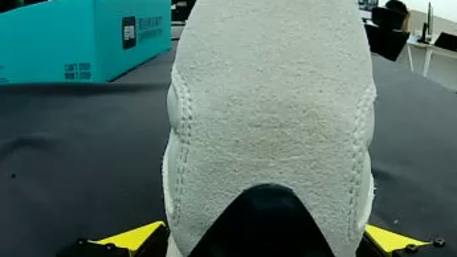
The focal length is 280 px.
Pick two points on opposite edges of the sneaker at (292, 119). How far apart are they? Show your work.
Physical size ≈ 6.1 cm
Endpoints: (168, 114), (373, 123)
Apparent size = √((373 - 168)² + (123 - 114)²) = 205 px
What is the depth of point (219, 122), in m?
0.074
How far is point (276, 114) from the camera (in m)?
0.074
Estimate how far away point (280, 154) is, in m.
0.073
